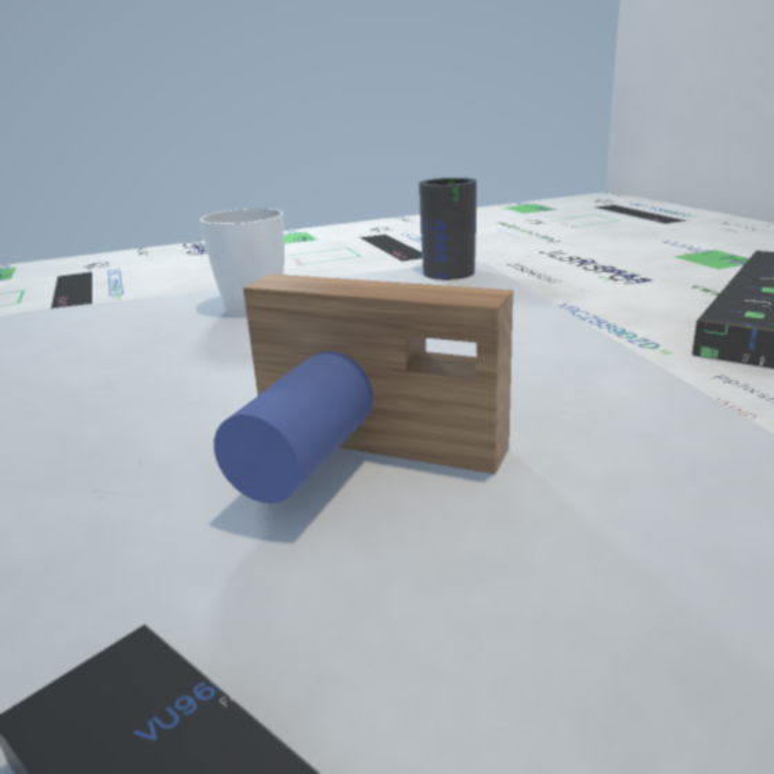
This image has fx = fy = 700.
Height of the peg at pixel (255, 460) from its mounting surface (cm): 6.0
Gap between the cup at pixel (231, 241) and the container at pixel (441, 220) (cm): 11.0
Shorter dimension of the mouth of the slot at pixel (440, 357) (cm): 1.4
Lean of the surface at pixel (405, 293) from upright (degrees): 89
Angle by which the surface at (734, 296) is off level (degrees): 0
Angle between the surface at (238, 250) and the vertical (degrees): 5
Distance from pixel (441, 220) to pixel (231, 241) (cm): 15.8
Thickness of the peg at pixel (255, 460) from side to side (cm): 3.4
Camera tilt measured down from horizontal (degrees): 24
